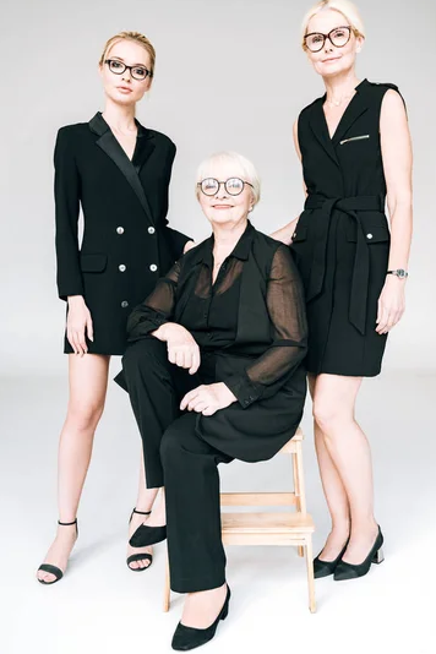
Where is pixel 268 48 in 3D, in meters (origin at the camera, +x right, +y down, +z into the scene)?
(0.37, -2.04, 6.00)

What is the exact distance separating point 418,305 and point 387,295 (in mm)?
3674

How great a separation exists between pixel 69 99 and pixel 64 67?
0.24 m

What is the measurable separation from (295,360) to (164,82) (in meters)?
3.95

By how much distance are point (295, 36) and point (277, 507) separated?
3815 mm

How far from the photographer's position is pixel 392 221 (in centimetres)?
275

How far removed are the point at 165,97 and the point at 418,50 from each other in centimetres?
190

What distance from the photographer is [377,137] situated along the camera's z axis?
8.87ft

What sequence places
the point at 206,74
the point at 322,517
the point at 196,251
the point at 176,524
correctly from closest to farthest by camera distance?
the point at 176,524 → the point at 196,251 → the point at 322,517 → the point at 206,74

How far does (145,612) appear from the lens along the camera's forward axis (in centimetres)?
261

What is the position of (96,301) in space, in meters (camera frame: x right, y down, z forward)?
(-0.43, -0.09, 2.90)

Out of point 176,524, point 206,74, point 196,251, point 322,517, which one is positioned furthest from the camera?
point 206,74

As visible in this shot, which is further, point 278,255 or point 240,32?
point 240,32

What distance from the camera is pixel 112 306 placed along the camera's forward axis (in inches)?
114

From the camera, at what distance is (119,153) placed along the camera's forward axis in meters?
2.90

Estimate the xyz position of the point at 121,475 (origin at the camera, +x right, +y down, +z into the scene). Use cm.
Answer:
(-47, 72, 396)

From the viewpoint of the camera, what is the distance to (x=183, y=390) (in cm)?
266

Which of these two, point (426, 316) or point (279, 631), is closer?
point (279, 631)

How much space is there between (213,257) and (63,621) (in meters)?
1.26

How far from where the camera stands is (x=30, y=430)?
469 cm

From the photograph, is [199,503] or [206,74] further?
[206,74]

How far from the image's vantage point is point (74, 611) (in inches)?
104

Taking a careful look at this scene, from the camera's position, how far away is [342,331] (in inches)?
108
